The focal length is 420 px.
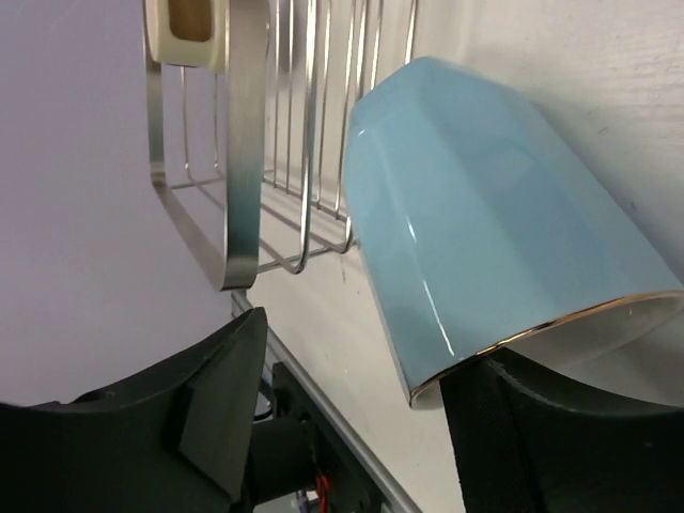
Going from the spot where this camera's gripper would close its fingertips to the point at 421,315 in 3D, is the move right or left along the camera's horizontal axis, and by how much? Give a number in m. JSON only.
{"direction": "right", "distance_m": 0.022}

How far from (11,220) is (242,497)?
392 millimetres

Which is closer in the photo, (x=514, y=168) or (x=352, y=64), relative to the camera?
(x=514, y=168)

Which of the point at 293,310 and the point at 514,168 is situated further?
the point at 293,310

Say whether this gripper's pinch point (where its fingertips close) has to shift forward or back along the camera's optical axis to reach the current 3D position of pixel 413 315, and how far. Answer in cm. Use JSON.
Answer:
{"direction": "back", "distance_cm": 2.5}

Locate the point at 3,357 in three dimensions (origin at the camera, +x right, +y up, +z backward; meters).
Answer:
(-0.408, -0.111, -0.488)

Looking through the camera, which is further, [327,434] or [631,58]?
[327,434]

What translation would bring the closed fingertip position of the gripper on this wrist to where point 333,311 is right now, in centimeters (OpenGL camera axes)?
(-1.2, -2.1, -19.2)

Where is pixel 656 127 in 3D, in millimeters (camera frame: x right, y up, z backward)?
(96, 43, -131)

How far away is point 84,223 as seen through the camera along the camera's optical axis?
49.2 centimetres

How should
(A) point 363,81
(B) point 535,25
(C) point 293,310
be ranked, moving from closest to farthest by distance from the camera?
(B) point 535,25 < (A) point 363,81 < (C) point 293,310

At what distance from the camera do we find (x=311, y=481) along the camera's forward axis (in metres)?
0.358

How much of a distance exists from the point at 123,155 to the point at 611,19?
503mm

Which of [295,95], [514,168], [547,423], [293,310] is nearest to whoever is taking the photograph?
[547,423]

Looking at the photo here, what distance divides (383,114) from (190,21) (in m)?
0.241

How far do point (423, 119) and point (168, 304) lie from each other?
0.520m

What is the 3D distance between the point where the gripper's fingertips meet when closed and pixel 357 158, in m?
0.058

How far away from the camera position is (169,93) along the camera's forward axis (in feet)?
1.629

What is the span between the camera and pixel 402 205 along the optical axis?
13.4cm

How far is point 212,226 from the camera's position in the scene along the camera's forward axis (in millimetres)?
567

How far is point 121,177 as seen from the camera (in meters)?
0.497

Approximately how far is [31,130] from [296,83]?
0.990ft

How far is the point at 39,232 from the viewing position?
0.471 meters

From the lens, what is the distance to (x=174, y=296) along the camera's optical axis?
1.871ft

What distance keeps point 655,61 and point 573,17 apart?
1.44 inches

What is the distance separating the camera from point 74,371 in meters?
0.532

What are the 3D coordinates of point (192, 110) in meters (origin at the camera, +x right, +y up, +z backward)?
(-0.194, 0.188, -0.515)
